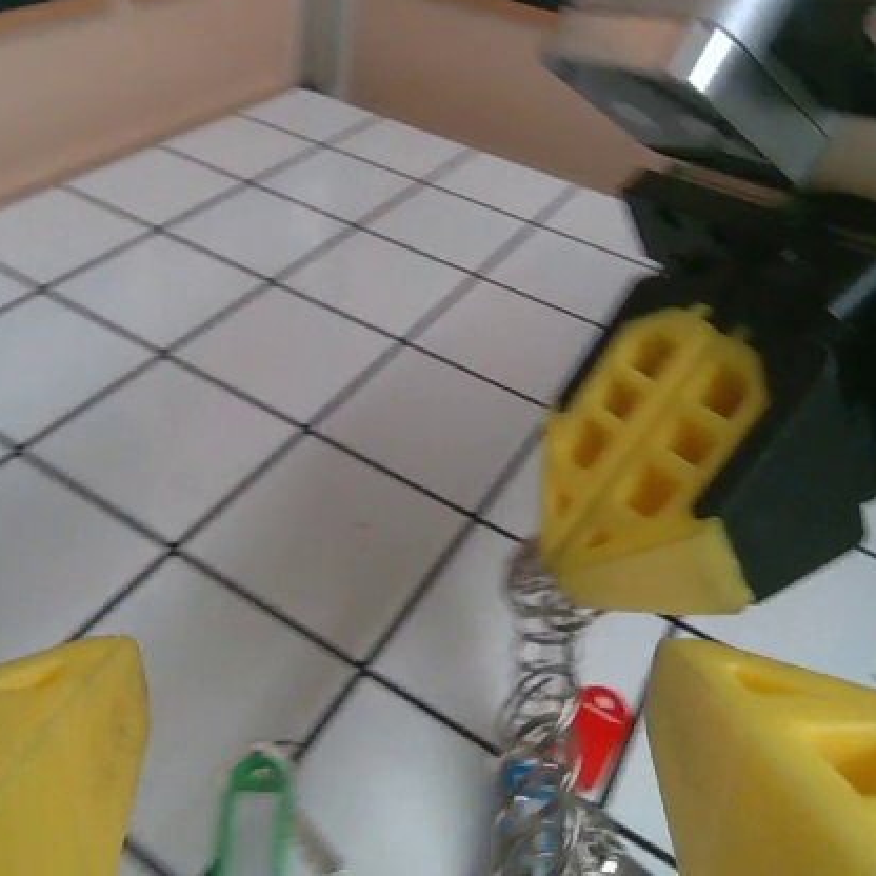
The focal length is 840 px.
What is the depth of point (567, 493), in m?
0.181
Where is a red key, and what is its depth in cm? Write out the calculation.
Pixel: (601, 725)
Edge pixels: (589, 791), (610, 688)
Apparent size = sqrt((610 - 589)**2 + (791 - 688)**2) = 105 px
Real size ~ 4.2 cm
Depth = focal length * real size / apparent size = 840 * 4.2 / 105 = 33.6 cm
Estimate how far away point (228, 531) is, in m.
0.377
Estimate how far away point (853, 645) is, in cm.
36.4
